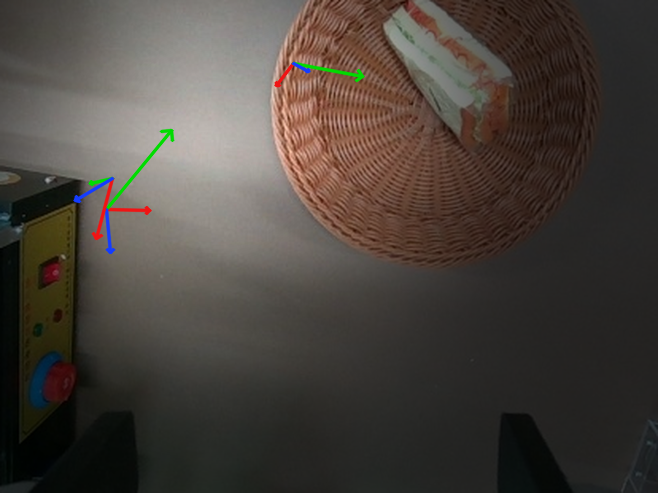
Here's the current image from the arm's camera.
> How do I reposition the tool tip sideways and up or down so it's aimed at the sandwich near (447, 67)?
Move 7.8 centimetres to the right and 12.1 centimetres up.
